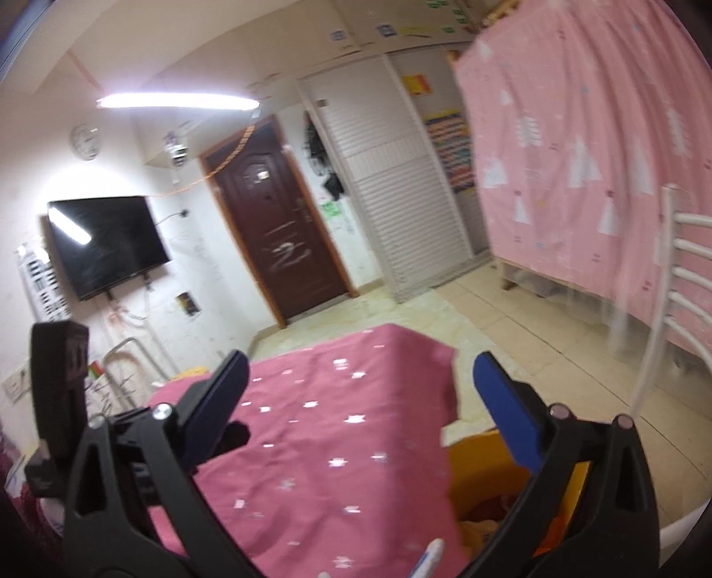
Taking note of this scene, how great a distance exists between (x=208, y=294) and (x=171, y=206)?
0.89 metres

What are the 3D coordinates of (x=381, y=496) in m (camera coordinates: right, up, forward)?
(0.015, -0.156, 0.152)

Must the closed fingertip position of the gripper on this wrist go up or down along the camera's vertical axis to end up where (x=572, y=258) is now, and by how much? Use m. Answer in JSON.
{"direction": "up", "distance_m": 0.138}

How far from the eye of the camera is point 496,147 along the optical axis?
1.25 m

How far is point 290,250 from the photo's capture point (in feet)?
8.88

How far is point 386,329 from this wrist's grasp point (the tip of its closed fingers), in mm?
256

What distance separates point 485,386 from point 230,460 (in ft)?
0.90

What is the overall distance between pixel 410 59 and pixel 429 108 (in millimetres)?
518

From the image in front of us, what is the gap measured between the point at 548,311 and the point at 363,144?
1.70 metres

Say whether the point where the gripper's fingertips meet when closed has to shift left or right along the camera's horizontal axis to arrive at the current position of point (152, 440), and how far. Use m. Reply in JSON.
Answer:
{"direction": "left", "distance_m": 0.058}

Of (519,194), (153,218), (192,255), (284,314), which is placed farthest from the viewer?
(284,314)

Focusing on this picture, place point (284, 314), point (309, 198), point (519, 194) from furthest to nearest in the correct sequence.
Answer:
point (284, 314), point (309, 198), point (519, 194)

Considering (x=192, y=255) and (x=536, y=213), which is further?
(x=192, y=255)

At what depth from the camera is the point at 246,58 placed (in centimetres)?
148.3

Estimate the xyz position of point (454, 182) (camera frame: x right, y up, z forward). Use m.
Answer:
(0.768, 0.815, 2.072)

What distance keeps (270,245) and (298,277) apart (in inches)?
17.32

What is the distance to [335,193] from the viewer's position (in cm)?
202.2

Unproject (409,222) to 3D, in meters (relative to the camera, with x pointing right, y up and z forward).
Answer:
(0.374, 0.452, 2.081)

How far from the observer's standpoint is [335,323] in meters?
2.41

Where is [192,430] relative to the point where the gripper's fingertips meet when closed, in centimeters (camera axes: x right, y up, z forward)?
(-5.1, -0.8, -6.9)

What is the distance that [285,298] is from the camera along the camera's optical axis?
9.205ft

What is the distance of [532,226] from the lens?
1176 millimetres

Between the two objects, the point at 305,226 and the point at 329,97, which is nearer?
the point at 329,97

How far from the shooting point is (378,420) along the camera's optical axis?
0.23 metres

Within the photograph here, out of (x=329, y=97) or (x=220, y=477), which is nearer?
(x=220, y=477)

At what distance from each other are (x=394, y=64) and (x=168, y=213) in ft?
7.63

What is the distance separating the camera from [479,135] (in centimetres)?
135.7
